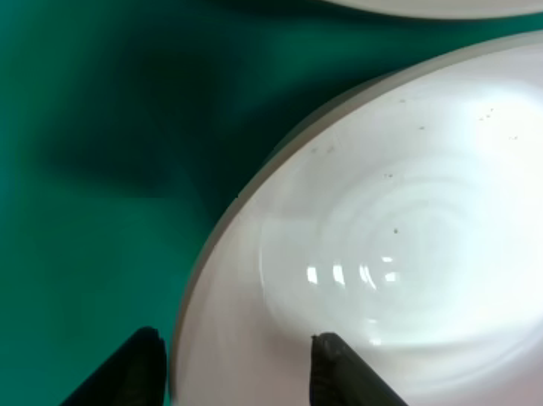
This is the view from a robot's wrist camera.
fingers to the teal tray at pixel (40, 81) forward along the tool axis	4.0 centimetres.
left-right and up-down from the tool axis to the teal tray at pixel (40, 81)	4.5 centimetres left, 4.4 centimetres up.
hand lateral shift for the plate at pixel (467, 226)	5.6 centimetres right.
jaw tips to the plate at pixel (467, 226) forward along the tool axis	2.9 centimetres.
